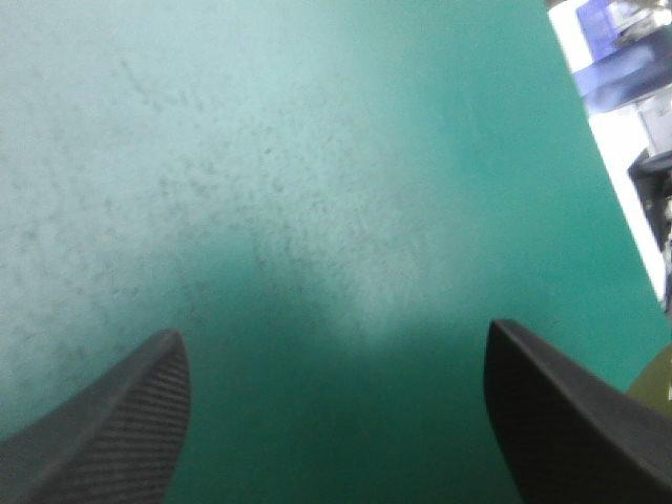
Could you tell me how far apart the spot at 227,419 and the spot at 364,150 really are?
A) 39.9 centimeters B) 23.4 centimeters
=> B
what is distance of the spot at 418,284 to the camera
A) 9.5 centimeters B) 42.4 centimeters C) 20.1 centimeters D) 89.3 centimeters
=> B
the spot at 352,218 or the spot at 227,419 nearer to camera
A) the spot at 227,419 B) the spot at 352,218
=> A
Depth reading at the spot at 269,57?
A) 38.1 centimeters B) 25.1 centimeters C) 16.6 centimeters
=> A
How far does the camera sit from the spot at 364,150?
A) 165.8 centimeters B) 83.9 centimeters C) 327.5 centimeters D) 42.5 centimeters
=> D
